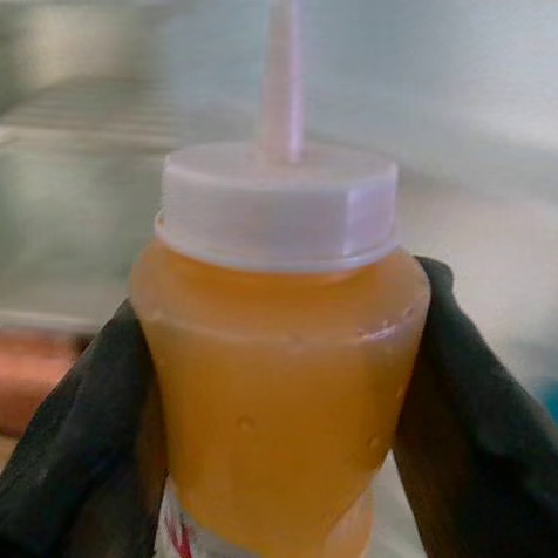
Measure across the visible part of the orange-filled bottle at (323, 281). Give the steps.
Actual size ≈ 4.3 cm
Endpoints: (133, 281), (427, 281)
Size in the image = 427 − 133 = 294 px
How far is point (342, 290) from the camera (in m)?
0.064
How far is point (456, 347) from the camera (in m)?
0.064
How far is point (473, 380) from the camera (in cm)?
6.0
